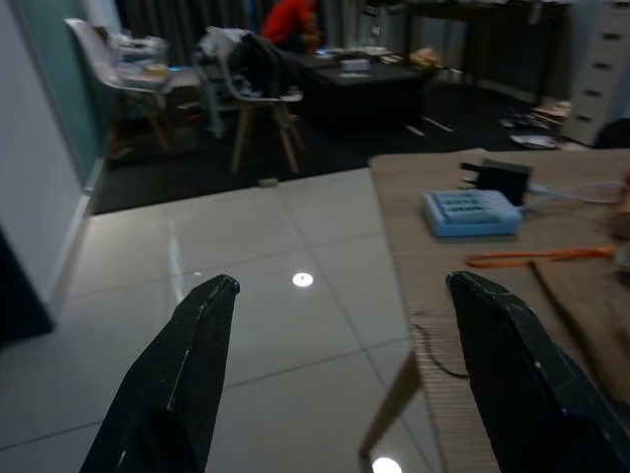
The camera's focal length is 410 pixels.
Next, the distance between the point at (x=389, y=207) and the point at (x=168, y=359). I need it in centimeters. Answer in JSON.
Answer: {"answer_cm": 40.9}
Next, the distance between the point at (x=509, y=192) and the point at (x=442, y=375). I need it in centimeters. Answer in JSON.
Answer: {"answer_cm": 26.2}
Next, the distance between the point at (x=429, y=353) and the point at (x=565, y=218). I need it in centimeters. Answer in JSON.
Answer: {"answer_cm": 26.0}
the point at (x=389, y=207) vs the point at (x=429, y=353), which is further away
Answer in JSON.
Answer: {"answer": "point at (x=389, y=207)"}
